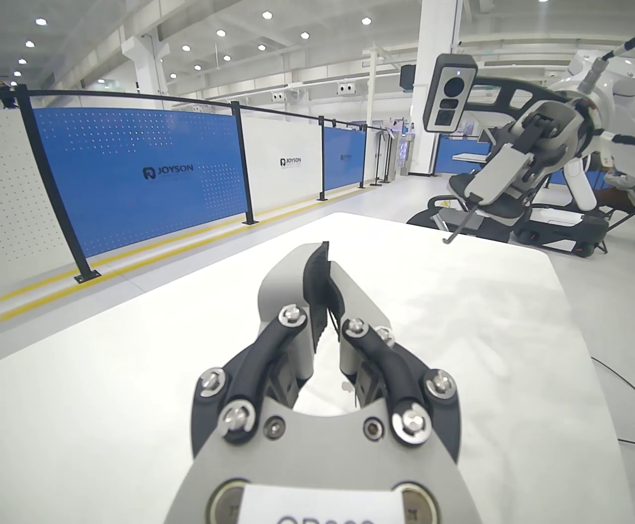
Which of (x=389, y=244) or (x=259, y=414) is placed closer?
(x=259, y=414)

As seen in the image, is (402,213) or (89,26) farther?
(89,26)

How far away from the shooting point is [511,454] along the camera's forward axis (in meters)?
0.174

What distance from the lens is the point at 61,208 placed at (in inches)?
53.57

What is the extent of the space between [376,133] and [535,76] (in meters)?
3.174

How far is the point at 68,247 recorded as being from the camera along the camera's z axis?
4.650 ft

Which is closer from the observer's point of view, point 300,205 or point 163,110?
point 163,110

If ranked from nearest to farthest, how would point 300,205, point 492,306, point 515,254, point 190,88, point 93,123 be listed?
point 492,306, point 515,254, point 93,123, point 300,205, point 190,88

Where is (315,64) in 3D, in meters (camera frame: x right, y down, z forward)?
(-0.146, -4.152, 4.818)

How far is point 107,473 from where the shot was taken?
159mm

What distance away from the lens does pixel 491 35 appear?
3.771 m

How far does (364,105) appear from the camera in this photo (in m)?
5.047

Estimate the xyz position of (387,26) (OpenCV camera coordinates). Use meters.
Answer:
(1.180, -4.335, 4.083)

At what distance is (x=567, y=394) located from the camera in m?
0.216

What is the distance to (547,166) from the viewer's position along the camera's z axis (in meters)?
0.162

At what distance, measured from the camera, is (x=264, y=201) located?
116.38 inches

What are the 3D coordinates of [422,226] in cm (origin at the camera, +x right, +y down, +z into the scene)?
(45.5, -16.6, 107.7)

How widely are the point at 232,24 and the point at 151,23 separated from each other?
1419 millimetres

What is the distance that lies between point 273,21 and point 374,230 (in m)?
5.688

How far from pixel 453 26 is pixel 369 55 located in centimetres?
190.7

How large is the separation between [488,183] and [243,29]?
6335 mm

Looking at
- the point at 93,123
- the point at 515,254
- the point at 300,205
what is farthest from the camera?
the point at 300,205

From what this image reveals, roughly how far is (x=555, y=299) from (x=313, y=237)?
483 millimetres
